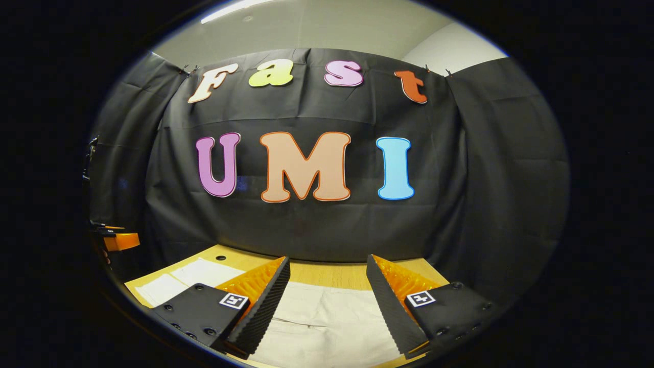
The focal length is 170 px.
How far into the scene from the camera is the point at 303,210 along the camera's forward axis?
0.57 meters

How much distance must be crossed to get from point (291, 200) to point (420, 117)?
25.50 inches

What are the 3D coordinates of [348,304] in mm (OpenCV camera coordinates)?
(59, 386, 359)

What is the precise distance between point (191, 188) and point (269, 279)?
0.72 m

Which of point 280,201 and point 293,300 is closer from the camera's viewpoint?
point 293,300

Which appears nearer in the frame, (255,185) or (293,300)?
(293,300)

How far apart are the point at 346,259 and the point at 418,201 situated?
38.8 cm

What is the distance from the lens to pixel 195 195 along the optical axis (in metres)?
0.54

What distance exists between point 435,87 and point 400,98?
31.3 cm

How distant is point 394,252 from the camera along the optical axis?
59.8 cm

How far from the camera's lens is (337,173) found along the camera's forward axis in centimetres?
54.3

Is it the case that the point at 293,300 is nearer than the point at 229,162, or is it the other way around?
the point at 293,300

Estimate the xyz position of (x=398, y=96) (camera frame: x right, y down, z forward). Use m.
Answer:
(0.296, -0.437, 0.538)

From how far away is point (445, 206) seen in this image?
564 millimetres

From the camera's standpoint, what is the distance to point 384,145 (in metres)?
0.54

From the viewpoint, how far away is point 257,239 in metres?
0.59

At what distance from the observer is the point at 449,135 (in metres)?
0.55

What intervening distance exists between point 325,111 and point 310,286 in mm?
690

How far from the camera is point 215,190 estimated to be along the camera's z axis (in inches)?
21.43

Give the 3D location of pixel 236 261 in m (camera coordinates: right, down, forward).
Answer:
(-0.383, 0.349, 0.540)

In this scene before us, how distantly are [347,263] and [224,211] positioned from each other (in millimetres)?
568
